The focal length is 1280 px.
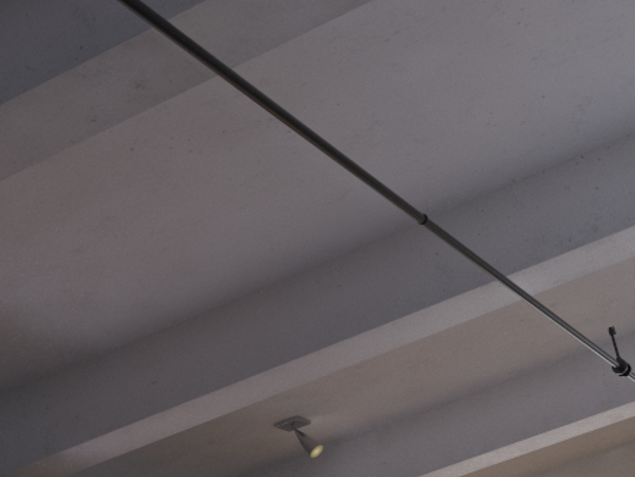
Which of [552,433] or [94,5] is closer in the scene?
[94,5]

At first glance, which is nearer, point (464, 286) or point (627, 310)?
point (464, 286)

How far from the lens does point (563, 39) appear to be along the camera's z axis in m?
5.67

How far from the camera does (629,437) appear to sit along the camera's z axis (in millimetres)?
11771

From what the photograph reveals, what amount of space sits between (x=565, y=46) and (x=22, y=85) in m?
2.43

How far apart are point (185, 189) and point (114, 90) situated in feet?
5.59

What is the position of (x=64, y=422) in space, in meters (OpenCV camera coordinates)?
(-1.51, 1.11, 7.83)

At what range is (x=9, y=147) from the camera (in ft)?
15.8

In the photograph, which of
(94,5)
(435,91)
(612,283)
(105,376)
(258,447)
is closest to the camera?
(94,5)

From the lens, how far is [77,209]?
6.29m

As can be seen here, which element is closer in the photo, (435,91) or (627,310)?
(435,91)

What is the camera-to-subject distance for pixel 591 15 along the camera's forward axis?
5533 millimetres

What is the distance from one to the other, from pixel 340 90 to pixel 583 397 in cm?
437

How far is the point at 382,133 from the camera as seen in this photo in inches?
241

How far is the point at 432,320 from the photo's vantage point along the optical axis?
6.98 m

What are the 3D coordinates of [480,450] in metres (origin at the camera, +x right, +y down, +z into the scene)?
(1.23, 1.61, 9.55)

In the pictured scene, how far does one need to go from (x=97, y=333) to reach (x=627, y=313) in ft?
12.0

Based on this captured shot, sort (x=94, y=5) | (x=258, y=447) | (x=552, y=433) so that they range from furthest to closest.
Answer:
1. (x=258, y=447)
2. (x=552, y=433)
3. (x=94, y=5)

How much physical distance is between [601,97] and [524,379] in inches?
150

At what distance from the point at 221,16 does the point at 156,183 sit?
1.97m

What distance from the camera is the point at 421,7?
17.4 feet

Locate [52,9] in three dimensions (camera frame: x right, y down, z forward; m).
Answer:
(-0.90, -0.78, 4.59)

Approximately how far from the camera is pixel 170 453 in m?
9.70
